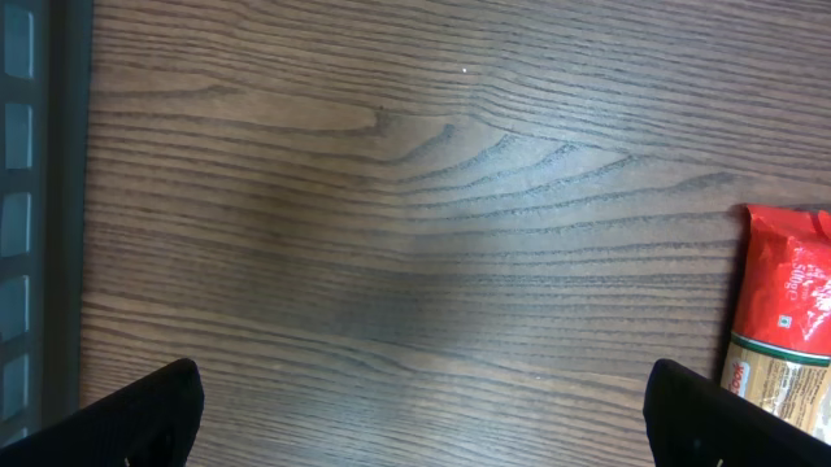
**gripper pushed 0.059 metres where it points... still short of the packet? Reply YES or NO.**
YES.

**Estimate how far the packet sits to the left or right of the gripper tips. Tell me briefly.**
Close to 0.175 metres right.

